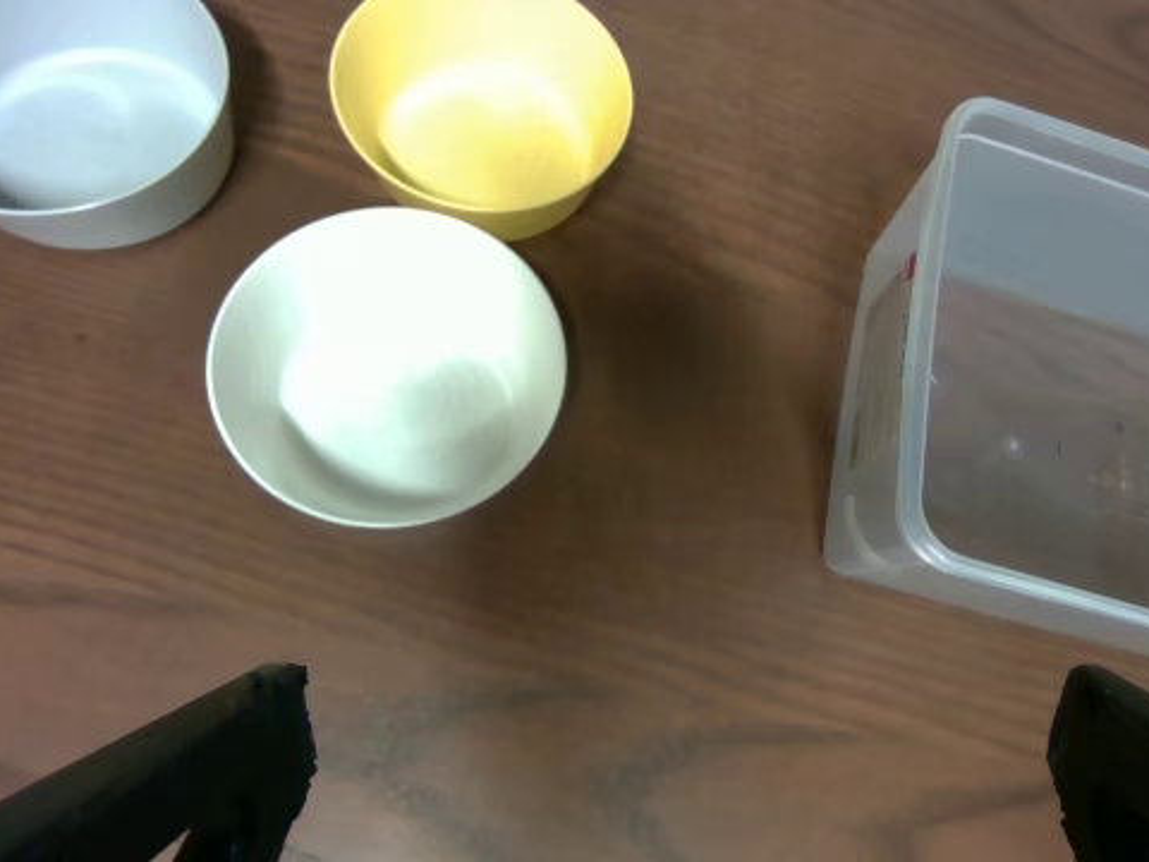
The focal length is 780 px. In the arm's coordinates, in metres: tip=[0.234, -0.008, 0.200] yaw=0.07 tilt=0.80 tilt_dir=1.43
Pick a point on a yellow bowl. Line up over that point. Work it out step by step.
Yellow bowl: pixel (482, 87)
Where the gripper would land: (542, 696)
Offset right in the image ≈ -0.045 m
Offset up in the image ≈ 0.267 m
Image right, in the arm's axes = (cos(yaw), sin(yaw)) = (cos(0.07), sin(0.07)) = (0.998, 0.070)
Image up, in the arm's axes = (-sin(yaw), cos(yaw)) = (-0.070, 0.998)
Move = offset right × image right + offset up × image up = -0.045 × (0.998, 0.070) + 0.267 × (-0.070, 0.998) = (-0.064, 0.263) m
Target = tip + move = (0.234, -0.008) + (-0.064, 0.263) = (0.170, 0.255) m
Length of the move = √((-0.064)² + 0.263²) = 0.271 m
Lined up already (within 0.02 m)? 0.271 ≥ 0.02, so no
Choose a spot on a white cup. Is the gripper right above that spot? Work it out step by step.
White cup: pixel (68, 140)
Where the gripper would land: (542, 696)
Offset right in the image ≈ -0.206 m
Offset up in the image ≈ 0.212 m
Image right, in the arm's axes = (cos(yaw), sin(yaw)) = (cos(0.07), sin(0.07)) = (0.998, 0.070)
Image up, in the arm's axes = (-sin(yaw), cos(yaw)) = (-0.070, 0.998)
Move = offset right × image right + offset up × image up = -0.206 × (0.998, 0.070) + 0.212 × (-0.070, 0.998) = (-0.220, 0.197) m
Target = tip + move = (0.234, -0.008) + (-0.220, 0.197) = (0.014, 0.189) m
Length of the move = √((-0.220)² + 0.197²) = 0.295 m
Lined up (within 0.02 m)? 0.295 ≥ 0.02, so no
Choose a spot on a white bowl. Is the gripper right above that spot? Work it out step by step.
White bowl: pixel (386, 345)
Where the gripper would land: (542, 696)
Offset right in the image ≈ -0.071 m
Offset up in the image ≈ 0.132 m
Image right, in the arm's axes = (cos(yaw), sin(yaw)) = (cos(0.07), sin(0.07)) = (0.998, 0.070)
Image up, in the arm's axes = (-sin(yaw), cos(yaw)) = (-0.070, 0.998)
Move = offset right × image right + offset up × image up = -0.071 × (0.998, 0.070) + 0.132 × (-0.070, 0.998) = (-0.080, 0.127) m
Target = tip + move = (0.234, -0.008) + (-0.080, 0.127) = (0.154, 0.119) m
Length of the move = √((-0.080)² + 0.127²) = 0.150 m
Lined up (within 0.02 m)? 0.150 ≥ 0.02, so no
